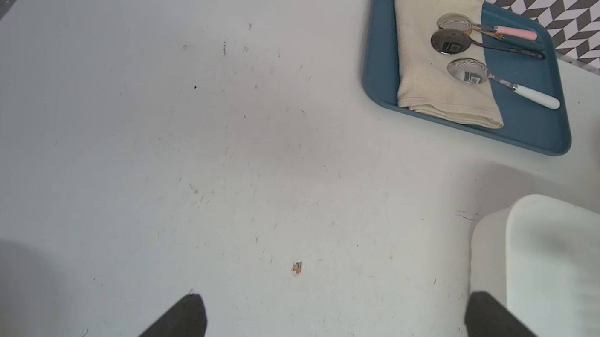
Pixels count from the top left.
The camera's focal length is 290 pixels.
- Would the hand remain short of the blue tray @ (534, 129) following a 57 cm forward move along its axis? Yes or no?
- no
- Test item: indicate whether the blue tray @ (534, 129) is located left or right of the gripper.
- Confirmed: right.
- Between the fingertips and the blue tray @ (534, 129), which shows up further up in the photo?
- In the photo, the blue tray @ (534, 129) appears further up.
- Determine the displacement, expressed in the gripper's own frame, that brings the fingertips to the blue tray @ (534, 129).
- Move the gripper 31.8 cm to the right, 9.6 cm down and 30.0 cm forward.
